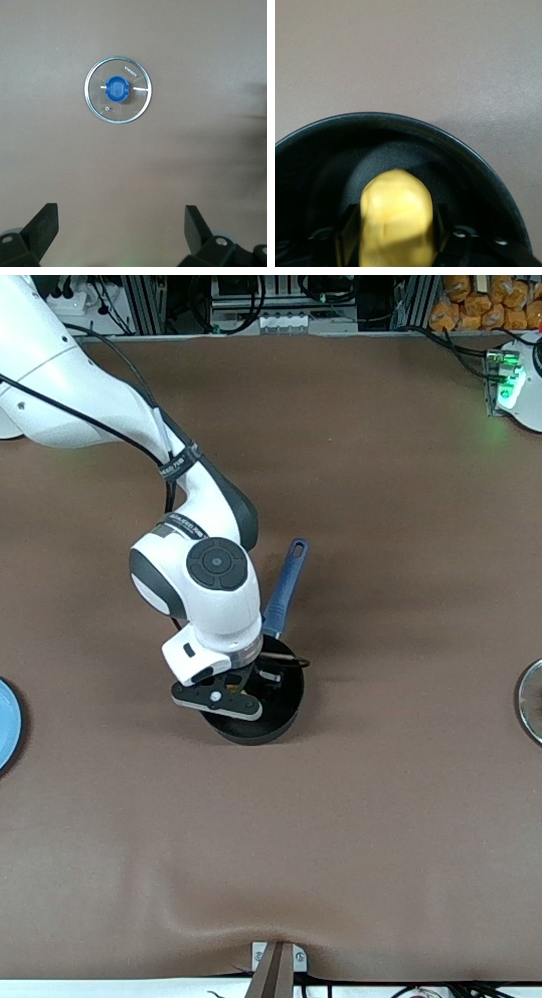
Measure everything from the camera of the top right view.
lens-to-yellow potato at <397, 215> distance: 0.14 m.
real distance the spot at pixel <389, 127> to the yellow potato at <397, 215>: 0.06 m.
estimated depth of the spot at pixel <518, 241>: 0.11 m.
the spot at pixel <486, 145> to the spot at pixel <347, 183> straight line: 0.13 m.
distance between the spot at pixel <463, 197> and the spot at pixel <518, 241>: 0.07 m.
front-most of the spot at pixel <424, 22>, the spot at pixel <389, 127>: The spot at pixel <389, 127>.
